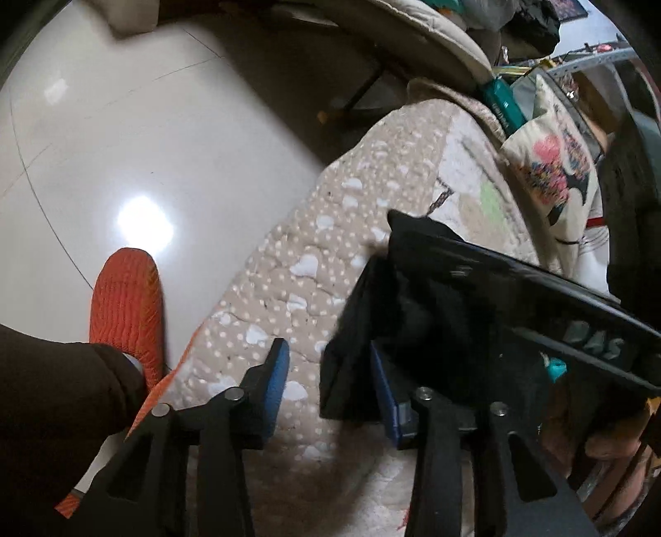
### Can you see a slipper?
yes

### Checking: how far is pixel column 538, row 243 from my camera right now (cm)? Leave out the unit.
44.9

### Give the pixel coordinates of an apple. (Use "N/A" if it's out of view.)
N/A

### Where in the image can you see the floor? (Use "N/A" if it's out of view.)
column 165, row 144

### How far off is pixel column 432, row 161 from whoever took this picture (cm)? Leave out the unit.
24.2

